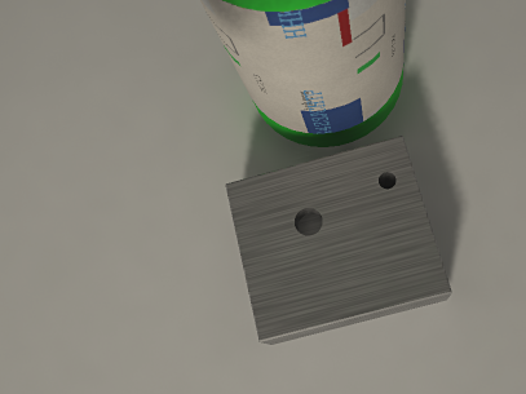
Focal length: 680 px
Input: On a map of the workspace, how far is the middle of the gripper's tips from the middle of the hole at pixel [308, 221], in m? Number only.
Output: 0.059
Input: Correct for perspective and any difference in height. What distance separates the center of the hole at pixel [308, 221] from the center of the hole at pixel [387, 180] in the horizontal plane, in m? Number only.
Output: 0.029
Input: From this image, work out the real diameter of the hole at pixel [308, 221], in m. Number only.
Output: 0.009
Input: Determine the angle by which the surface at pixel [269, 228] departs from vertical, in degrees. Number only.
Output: 90
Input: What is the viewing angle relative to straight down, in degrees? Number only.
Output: 18
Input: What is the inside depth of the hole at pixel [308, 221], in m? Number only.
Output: 0.008
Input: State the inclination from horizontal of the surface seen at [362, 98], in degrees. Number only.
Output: 90
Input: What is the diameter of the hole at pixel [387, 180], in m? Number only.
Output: 0.006
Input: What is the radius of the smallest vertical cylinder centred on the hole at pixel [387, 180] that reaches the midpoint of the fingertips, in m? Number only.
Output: 0.070
